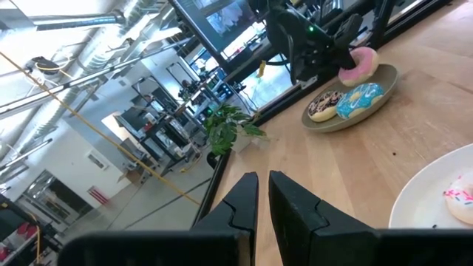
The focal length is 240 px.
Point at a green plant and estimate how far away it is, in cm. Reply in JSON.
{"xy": [227, 117], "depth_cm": 65.4}
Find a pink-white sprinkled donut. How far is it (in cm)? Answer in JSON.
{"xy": [352, 77], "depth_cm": 45.3}
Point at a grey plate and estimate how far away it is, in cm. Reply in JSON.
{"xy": [385, 77], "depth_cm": 43.3}
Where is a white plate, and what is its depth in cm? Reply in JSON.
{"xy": [419, 211], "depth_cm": 22.3}
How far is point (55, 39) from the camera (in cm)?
310.0
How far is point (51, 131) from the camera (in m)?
4.033
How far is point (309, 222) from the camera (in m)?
0.061
